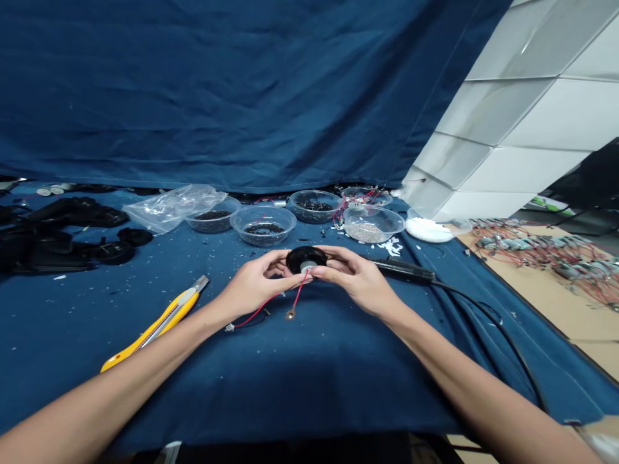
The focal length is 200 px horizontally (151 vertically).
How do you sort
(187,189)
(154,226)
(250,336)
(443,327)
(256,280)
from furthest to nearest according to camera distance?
(187,189) → (154,226) → (443,327) → (250,336) → (256,280)

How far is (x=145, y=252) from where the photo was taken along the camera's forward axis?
37.9cm

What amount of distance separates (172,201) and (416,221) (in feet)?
2.05

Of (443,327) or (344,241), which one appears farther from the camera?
(344,241)

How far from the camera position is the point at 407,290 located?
1.284ft

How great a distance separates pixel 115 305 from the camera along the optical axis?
0.28 m

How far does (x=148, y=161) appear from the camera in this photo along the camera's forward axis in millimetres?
490

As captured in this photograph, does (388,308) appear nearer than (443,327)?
Yes

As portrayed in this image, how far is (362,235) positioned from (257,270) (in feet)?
1.04

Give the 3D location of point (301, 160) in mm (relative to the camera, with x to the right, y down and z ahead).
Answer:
(-20, -244, 520)

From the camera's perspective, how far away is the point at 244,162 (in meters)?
0.52

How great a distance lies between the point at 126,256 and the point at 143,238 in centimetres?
6.0

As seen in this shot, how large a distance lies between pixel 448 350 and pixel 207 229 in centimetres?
47.1

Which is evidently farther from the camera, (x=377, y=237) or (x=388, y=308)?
(x=377, y=237)

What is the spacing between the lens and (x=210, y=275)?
350mm

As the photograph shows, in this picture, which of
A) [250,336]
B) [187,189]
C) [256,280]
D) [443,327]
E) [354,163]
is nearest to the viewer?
[256,280]

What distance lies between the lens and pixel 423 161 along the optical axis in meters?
0.61

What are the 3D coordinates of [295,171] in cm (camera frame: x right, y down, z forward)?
(-3.8, -21.8, 54.8)

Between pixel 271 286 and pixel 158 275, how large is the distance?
24.3cm

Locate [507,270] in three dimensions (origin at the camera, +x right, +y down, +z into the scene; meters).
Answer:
(0.415, 0.109, 0.468)

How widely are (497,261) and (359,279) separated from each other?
418 millimetres

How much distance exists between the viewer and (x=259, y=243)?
0.43 m

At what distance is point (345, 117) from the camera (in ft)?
1.51
